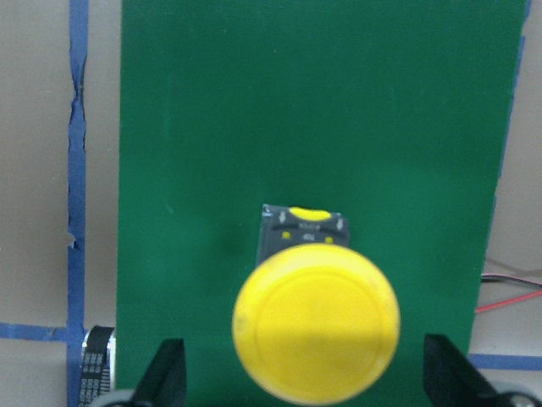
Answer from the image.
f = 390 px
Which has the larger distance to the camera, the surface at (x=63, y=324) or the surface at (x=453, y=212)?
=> the surface at (x=63, y=324)
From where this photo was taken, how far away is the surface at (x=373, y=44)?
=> 14.9 cm
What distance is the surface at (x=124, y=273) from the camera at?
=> 15.8 cm
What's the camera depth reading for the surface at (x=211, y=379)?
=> 16.8 cm
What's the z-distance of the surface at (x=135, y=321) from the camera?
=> 16.2 cm
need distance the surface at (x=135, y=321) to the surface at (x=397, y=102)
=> 13.7 cm
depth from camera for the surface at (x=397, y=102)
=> 15.3 cm
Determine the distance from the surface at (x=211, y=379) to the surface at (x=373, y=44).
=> 15.1 cm
